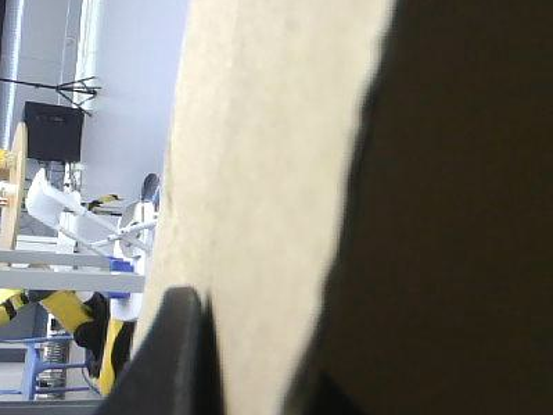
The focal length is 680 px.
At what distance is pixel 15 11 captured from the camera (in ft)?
13.344

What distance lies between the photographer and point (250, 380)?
87mm

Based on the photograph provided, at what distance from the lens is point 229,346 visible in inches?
3.67

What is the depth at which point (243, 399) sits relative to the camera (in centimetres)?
8.5

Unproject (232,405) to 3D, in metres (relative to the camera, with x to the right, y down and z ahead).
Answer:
(-0.006, 0.025, 0.088)

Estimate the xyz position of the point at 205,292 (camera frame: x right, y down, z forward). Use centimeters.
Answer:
(-1.1, 1.3, 10.9)

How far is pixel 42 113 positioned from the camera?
4.204m

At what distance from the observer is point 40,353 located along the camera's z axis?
3.851 metres

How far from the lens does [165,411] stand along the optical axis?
80 millimetres

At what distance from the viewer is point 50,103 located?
4.226 metres

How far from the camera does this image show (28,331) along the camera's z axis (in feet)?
12.806

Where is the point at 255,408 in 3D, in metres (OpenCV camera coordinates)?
(-0.003, 0.024, 0.083)
